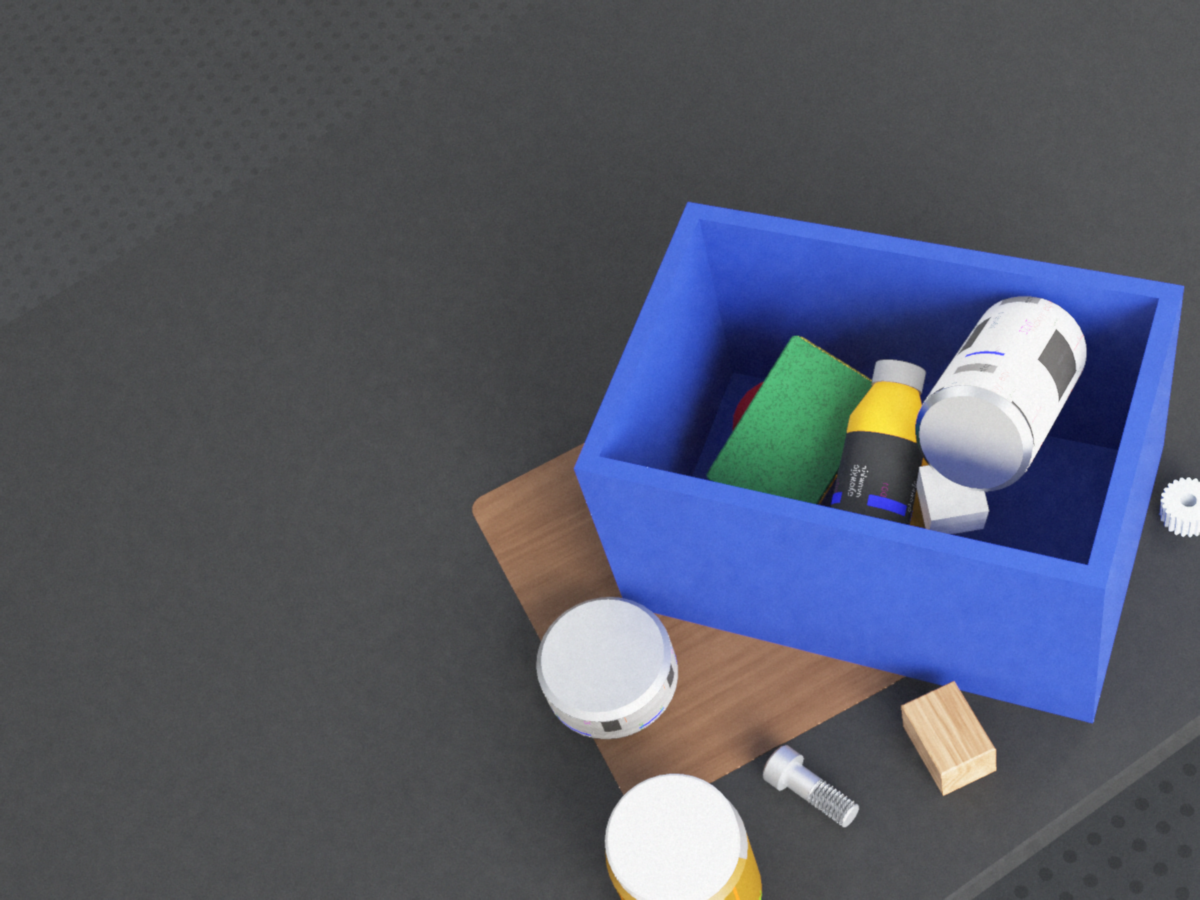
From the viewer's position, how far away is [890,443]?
1.067 meters

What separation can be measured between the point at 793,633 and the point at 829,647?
0.024 m

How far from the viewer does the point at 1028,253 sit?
1.281 metres

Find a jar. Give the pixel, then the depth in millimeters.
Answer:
(679, 844), 997 millimeters

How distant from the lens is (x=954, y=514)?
1.035 meters

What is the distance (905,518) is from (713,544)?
113 millimetres

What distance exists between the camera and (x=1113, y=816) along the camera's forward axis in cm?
187.7

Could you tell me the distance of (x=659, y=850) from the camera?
3.271 ft

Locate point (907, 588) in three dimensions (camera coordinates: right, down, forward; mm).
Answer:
(172, 77, 1027)

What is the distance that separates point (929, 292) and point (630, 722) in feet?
1.044

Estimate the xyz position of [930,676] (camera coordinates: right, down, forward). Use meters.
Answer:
(0.201, 0.138, 1.115)

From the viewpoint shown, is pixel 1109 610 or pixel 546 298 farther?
pixel 546 298

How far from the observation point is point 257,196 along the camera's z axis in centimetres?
144.9

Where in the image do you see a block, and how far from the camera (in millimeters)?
(949, 504), 1038 millimeters

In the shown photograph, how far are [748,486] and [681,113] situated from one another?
0.398 m

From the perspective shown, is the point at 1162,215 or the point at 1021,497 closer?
the point at 1021,497

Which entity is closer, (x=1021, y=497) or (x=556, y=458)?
(x=1021, y=497)

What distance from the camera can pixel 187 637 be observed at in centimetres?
124.1

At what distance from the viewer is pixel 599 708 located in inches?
43.91
